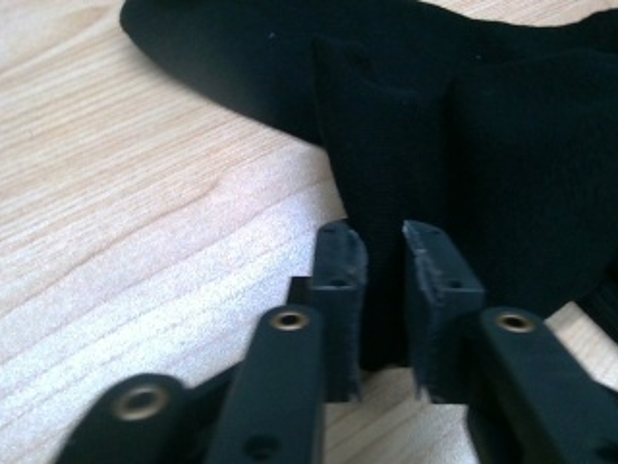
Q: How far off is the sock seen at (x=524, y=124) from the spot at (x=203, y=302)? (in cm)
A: ~10.1 centimetres
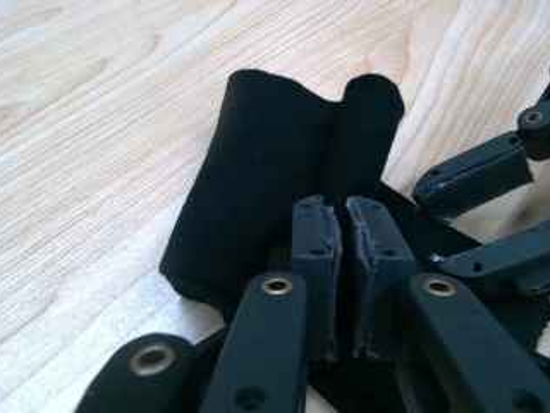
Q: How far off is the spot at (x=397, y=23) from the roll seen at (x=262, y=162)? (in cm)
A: ~17.9 centimetres
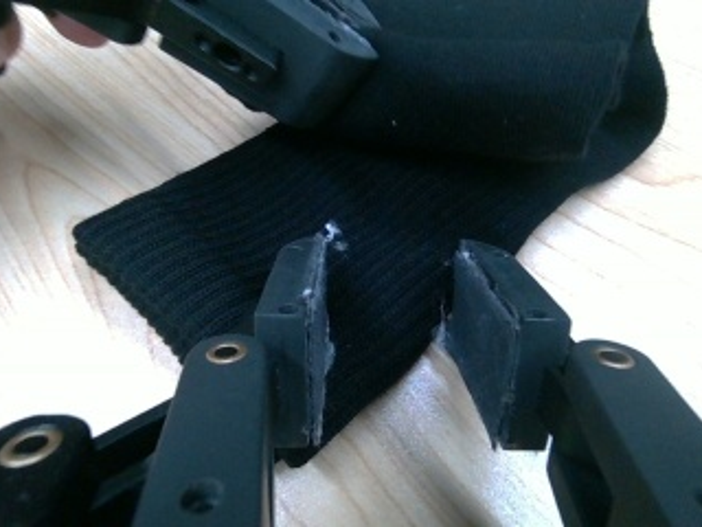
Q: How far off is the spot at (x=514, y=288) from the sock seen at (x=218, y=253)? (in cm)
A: ~6.3 centimetres
